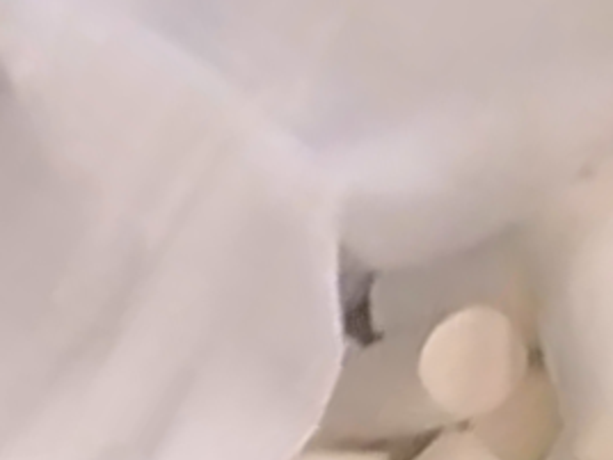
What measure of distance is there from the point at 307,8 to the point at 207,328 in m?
0.158

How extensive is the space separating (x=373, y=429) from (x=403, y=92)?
0.548 feet

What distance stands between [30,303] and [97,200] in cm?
3.9

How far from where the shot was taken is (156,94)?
0.557m

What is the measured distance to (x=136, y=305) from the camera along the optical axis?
0.544 meters

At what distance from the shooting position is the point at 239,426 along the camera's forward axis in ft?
1.816

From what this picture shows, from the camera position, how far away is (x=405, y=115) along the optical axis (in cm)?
62.6

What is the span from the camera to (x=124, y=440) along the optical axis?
53.4 centimetres

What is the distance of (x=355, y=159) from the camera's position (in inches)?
23.50

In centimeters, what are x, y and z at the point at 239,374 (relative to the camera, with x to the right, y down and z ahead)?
(-2.2, 4.8, 55.3)

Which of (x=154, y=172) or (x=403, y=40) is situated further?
(x=403, y=40)

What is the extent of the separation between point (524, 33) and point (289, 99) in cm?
11.7

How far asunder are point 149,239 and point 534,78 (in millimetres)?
188

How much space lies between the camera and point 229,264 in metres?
0.554

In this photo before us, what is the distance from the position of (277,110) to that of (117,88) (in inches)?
2.41

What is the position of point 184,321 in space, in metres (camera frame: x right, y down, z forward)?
(-0.040, 0.030, 0.546)

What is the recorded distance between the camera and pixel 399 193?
59.7cm

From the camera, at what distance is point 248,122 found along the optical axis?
1.863 ft

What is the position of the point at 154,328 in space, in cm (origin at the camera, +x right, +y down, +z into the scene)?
(-4.9, 3.2, 54.3)
